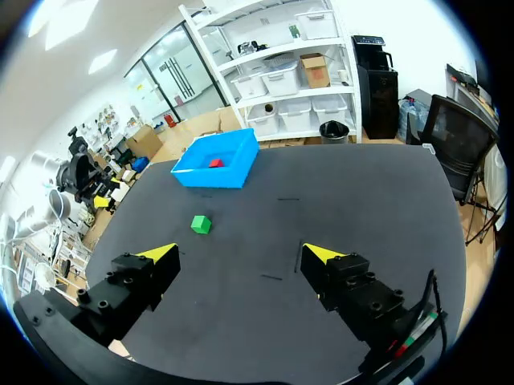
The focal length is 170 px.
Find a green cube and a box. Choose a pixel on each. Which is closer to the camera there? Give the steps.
Green cube: pixel (201, 225), depth ≈ 34.7 cm
Box: pixel (234, 176), depth ≈ 38.7 cm
Depths: 34.7 < 38.7
Closer to the camera: green cube
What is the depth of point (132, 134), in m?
2.790
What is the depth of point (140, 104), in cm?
347.6
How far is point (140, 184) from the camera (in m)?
0.678
